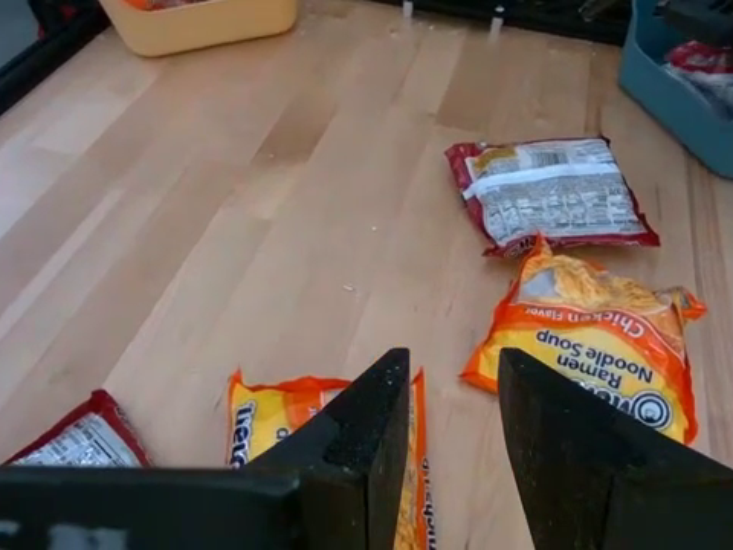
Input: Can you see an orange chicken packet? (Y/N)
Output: Y
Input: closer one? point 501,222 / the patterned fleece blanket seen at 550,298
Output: no patterned fleece blanket in view
